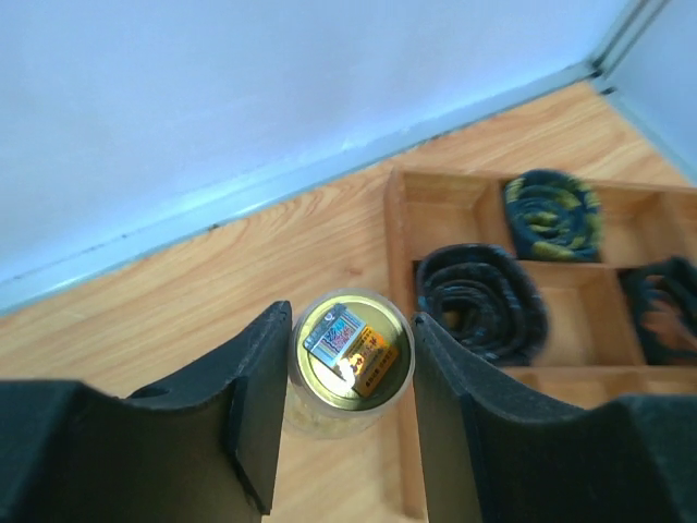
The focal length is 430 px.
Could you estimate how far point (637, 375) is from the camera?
0.993 feet

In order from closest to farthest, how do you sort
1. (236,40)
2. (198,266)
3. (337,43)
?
(236,40)
(337,43)
(198,266)

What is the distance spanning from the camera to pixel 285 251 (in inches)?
14.22

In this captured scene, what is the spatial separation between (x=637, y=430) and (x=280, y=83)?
335mm

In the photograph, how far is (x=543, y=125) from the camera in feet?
1.576

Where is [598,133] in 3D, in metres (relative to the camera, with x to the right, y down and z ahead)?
(0.282, -0.153, 0.488)

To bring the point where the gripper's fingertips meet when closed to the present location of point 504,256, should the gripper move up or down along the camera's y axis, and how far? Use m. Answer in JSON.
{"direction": "up", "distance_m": 0.025}

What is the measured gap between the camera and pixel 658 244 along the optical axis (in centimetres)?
39.6

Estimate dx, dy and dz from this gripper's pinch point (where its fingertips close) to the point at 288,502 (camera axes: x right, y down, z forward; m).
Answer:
(-0.043, 0.137, 0.127)

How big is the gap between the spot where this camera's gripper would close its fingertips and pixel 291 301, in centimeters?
19.9

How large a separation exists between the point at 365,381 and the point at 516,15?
0.431 m

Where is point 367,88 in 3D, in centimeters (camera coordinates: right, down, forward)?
(1.1, -15.9, 38.2)

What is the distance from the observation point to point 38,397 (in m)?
0.035

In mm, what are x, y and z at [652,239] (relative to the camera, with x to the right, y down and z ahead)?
(284, -25, 401)

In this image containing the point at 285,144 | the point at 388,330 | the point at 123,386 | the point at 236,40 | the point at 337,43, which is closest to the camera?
the point at 388,330

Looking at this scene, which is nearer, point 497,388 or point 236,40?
point 497,388

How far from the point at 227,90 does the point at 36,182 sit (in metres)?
0.139

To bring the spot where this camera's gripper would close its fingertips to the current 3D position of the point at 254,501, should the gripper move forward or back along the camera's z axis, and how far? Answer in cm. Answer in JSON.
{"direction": "back", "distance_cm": 5.4}

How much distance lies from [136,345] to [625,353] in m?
0.363

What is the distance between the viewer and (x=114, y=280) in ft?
1.078

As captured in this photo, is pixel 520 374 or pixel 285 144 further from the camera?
pixel 285 144

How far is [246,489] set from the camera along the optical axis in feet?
0.291

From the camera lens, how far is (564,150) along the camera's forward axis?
0.466 metres

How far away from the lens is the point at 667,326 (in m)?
0.299

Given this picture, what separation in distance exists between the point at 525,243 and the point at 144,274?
0.298 meters

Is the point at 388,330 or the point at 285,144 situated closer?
the point at 388,330

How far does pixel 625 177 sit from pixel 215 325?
44.9cm
